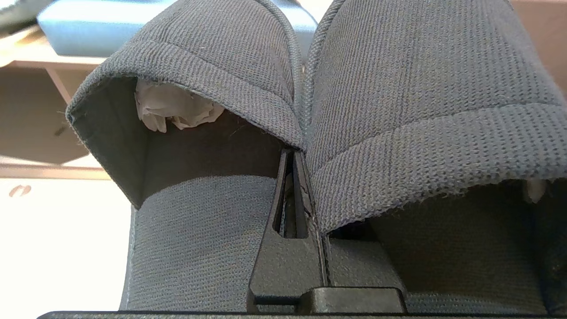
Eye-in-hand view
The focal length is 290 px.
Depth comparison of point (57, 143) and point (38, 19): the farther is point (57, 143).
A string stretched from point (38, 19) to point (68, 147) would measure 46.1cm.
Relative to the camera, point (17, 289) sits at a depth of 71.8cm.
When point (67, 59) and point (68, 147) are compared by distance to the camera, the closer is point (67, 59).
